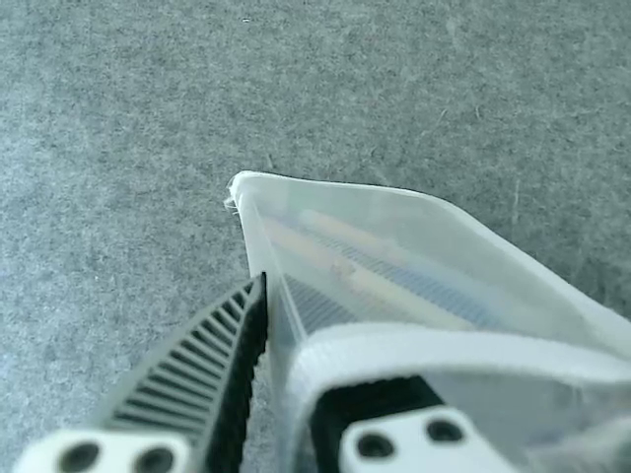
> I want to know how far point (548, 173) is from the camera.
Depth: 324 mm.
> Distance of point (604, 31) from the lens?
It's about 366 mm away.
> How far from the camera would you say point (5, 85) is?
319 mm from the camera.
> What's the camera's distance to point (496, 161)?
Depth: 324 mm.
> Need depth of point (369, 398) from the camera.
I'd estimate 86 mm.
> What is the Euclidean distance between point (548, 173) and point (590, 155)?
38 mm or so.
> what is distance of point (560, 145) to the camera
332 mm from the camera.
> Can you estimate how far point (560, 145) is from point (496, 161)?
~52 mm
